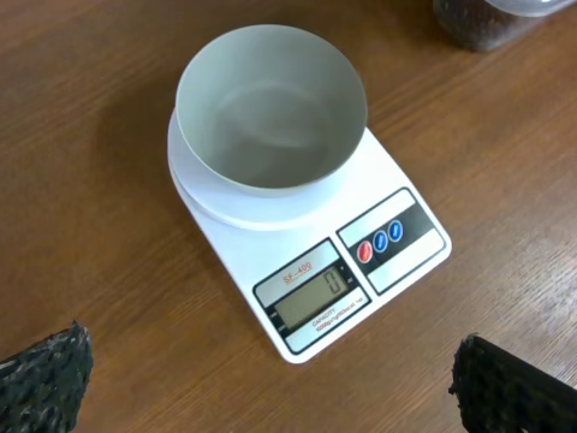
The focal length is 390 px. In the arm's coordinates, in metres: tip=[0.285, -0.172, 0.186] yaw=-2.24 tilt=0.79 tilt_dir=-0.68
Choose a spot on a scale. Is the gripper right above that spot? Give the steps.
Scale: pixel (243, 247)
Spot straight below the gripper: (274, 354)
Offset right in the picture ≈ -0.023 m
Offset up in the picture ≈ 0.072 m
Picture right, in the arm's axes = (cos(yaw), sin(yaw)) = (cos(-2.24), sin(-2.24)) = (-0.620, -0.784)
Picture up, in the arm's axes = (-sin(yaw), cos(yaw)) = (0.784, -0.620)
Move = offset right × picture right + offset up × picture up = -0.023 × (-0.620, -0.784) + 0.072 × (0.784, -0.620) = (0.071, -0.027) m
Target = tip + move = (0.285, -0.172) + (0.071, -0.027) = (0.356, -0.199) m
Length of the move = √(0.071² + (-0.027)²) = 0.076 m
Lined up (within 0.02 m)? 0.076 ≥ 0.02, so no
